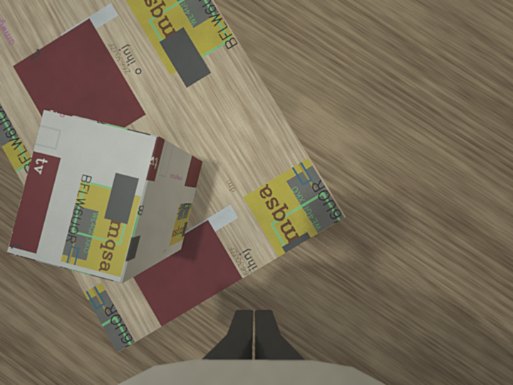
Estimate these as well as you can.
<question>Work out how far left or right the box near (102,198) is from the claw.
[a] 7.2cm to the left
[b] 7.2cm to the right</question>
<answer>a</answer>
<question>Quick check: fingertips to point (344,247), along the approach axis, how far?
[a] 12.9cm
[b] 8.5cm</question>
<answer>b</answer>
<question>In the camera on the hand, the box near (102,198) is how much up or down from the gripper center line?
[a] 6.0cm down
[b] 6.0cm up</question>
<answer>b</answer>
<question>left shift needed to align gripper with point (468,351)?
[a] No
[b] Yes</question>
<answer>a</answer>
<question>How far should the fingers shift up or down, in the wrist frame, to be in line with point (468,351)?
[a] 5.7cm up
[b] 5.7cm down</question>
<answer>b</answer>
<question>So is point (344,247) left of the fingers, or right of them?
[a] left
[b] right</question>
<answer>b</answer>
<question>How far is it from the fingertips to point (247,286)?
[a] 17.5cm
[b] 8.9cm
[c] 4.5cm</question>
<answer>b</answer>
